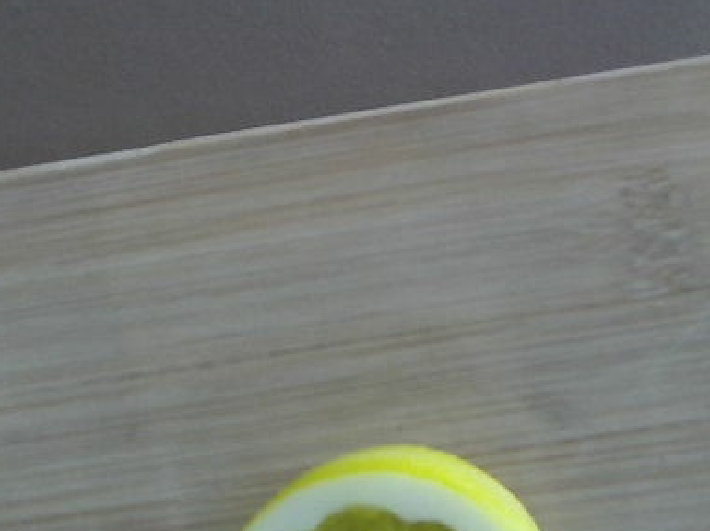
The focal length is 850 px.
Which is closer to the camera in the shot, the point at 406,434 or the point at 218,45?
the point at 406,434

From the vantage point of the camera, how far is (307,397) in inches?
6.33

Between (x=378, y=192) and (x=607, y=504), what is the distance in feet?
0.230

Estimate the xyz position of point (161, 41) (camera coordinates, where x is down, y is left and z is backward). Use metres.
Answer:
(-0.049, 0.042, -0.181)

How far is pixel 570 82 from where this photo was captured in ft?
0.531

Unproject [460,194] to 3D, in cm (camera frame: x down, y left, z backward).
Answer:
(-1.4, -2.0, -16.2)

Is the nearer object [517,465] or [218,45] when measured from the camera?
[517,465]

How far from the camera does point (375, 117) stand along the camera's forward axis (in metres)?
0.163

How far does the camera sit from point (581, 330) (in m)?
0.160

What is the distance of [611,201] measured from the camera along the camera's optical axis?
161 mm

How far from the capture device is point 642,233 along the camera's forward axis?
0.526 ft

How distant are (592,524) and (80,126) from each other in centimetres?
12.9

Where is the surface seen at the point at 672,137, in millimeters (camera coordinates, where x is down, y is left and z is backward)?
(-24, -60, -161)

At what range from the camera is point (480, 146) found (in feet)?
0.531

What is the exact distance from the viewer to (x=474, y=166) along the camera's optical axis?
6.37 inches

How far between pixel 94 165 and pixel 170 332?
1.41 inches

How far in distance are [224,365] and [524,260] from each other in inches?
2.35

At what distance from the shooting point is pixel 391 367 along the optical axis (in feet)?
0.527

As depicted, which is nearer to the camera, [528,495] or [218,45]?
[528,495]

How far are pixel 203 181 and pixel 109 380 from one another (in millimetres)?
42
